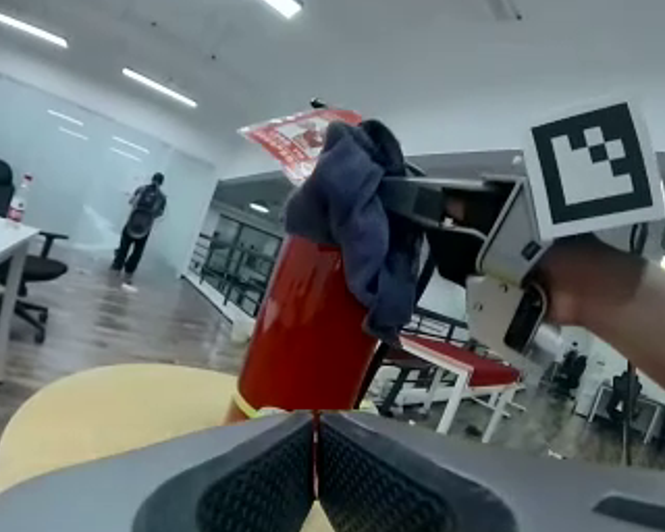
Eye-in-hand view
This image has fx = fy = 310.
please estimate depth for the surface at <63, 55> 3.61 metres.
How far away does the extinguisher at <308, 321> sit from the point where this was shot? Looks like 0.29 metres.
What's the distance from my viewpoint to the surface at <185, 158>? Approximately 5.32 metres.
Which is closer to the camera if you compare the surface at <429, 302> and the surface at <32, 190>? The surface at <32, 190> sits closer.
